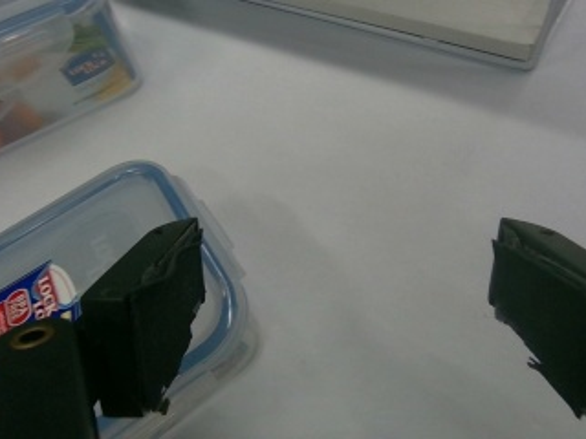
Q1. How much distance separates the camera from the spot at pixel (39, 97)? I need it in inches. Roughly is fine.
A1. Close to 10 inches.

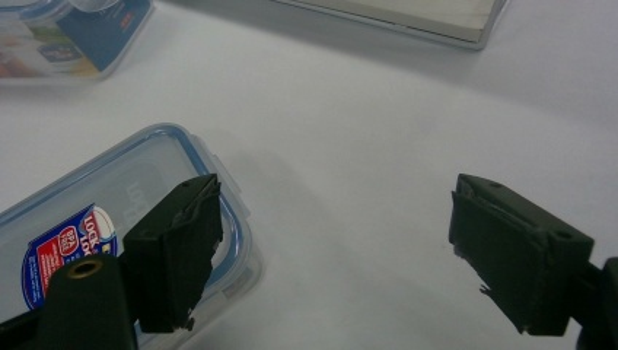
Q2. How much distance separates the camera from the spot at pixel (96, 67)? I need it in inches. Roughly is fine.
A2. Close to 10 inches.

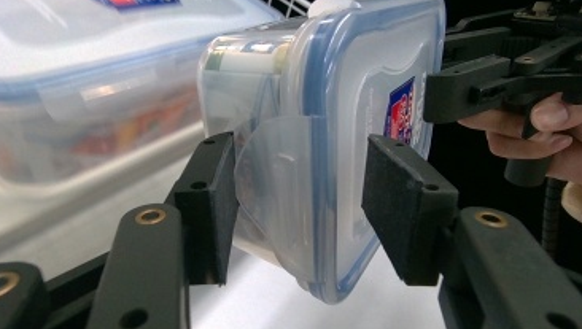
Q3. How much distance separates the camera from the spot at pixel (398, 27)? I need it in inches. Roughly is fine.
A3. Close to 6 inches.

